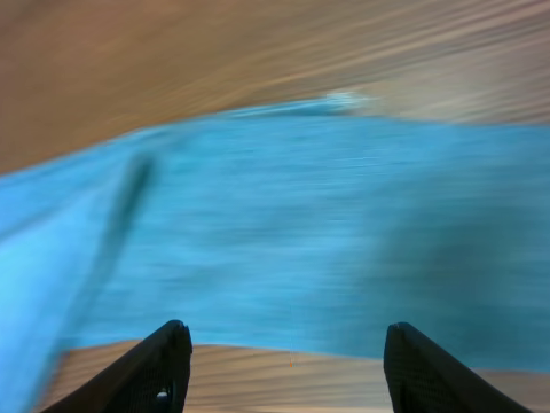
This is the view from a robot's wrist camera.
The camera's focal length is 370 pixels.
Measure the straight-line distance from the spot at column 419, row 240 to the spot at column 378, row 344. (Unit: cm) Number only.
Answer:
7.0
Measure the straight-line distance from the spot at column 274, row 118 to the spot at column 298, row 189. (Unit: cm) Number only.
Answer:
5.2
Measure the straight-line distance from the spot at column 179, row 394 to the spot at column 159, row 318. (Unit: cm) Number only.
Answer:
22.5
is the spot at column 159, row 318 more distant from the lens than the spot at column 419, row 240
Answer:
Yes.
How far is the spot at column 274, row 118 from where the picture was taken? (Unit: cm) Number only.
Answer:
25.4
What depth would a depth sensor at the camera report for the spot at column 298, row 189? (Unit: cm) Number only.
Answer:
24.8
